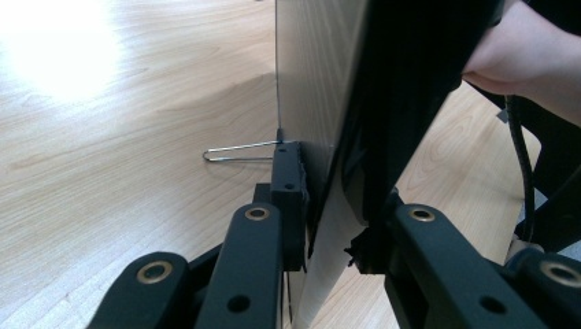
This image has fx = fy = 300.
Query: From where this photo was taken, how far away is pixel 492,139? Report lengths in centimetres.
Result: 47.5 centimetres
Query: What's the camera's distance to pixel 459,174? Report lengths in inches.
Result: 15.5 inches
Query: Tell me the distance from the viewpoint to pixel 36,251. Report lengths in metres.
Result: 0.194 metres
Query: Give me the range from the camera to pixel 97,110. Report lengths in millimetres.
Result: 268 millimetres
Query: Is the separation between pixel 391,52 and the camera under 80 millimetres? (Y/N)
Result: Y
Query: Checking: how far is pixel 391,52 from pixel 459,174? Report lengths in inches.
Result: 16.2 inches
